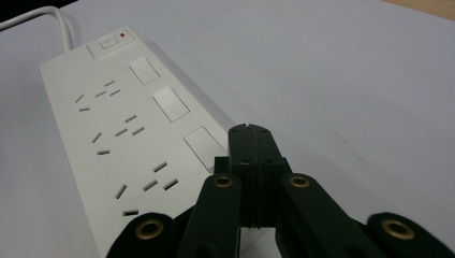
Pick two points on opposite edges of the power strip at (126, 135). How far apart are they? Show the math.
Real size ≈ 8.3 cm
Opposite edges: (70, 161), (198, 103)
Size in the image = √((198 − 70)² + (161 − 103)²) = 141 px
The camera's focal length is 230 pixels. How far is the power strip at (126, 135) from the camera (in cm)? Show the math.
Distance = focal length × real size / size in the image = 230 × 8.3 / 141 = 13.5 cm
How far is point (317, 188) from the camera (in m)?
0.067
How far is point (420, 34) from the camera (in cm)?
20.4
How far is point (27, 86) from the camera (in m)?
0.223
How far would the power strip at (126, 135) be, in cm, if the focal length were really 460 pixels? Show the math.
Distance = focal length × real size / size in the image = 460 × 8.3 / 141 = 27.1 cm
